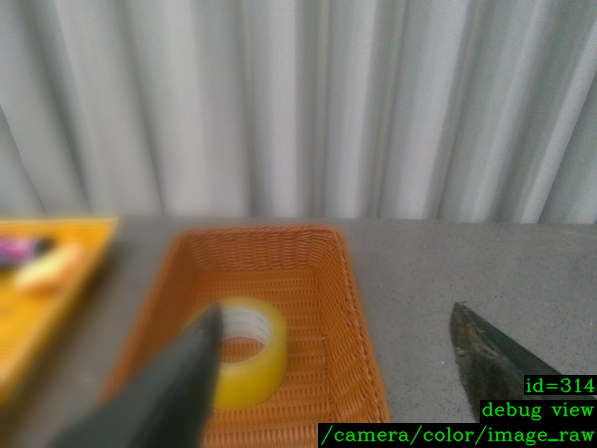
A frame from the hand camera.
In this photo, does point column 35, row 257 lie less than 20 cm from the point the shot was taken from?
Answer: No.
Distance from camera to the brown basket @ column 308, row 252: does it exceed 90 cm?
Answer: No.
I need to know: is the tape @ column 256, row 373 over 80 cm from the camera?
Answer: No.
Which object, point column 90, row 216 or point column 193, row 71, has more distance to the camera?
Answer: Point column 90, row 216.
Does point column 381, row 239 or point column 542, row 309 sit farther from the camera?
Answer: Point column 381, row 239.
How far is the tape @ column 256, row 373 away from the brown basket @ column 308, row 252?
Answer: 24.5 cm.
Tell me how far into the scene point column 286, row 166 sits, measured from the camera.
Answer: 68.5 cm.
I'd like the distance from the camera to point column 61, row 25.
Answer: 54.4 cm.
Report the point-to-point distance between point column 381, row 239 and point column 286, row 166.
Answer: 21.7 cm.
